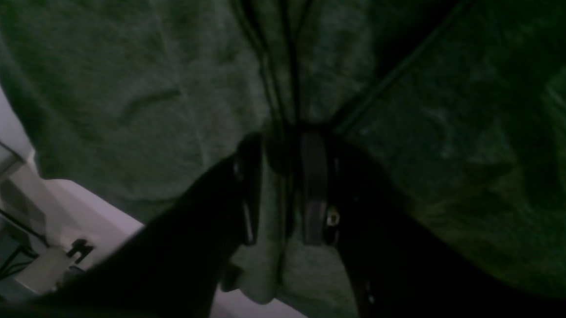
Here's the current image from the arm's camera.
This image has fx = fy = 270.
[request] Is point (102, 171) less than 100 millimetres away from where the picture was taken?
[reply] No
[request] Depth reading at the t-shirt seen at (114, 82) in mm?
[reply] 129 millimetres
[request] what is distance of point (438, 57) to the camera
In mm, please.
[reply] 74 millimetres
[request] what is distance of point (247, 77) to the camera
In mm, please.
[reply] 96 millimetres
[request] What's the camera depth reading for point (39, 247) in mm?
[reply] 627 millimetres
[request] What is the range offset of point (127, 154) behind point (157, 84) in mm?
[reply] 48 millimetres
